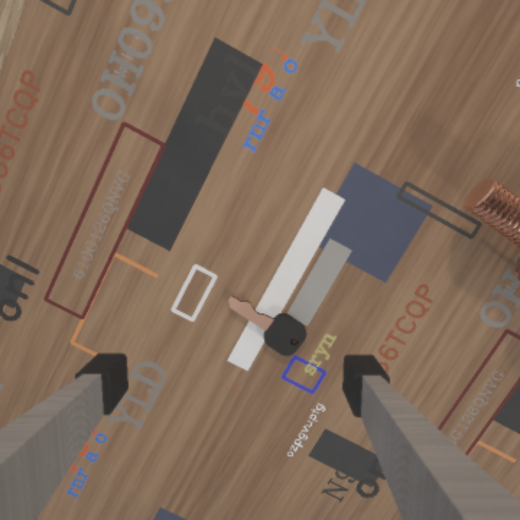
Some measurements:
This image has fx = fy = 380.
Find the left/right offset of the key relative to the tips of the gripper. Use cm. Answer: Estimate: 1.5cm to the right.
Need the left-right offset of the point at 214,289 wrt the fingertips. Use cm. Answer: 1.5cm to the left or so.
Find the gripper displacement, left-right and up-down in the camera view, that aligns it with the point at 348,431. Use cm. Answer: 5.6cm to the right and 6.3cm down to line up with the point at 348,431.
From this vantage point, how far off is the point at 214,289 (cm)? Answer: I'd estimate 19.2cm.
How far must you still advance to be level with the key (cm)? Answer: Close to 5.9cm.
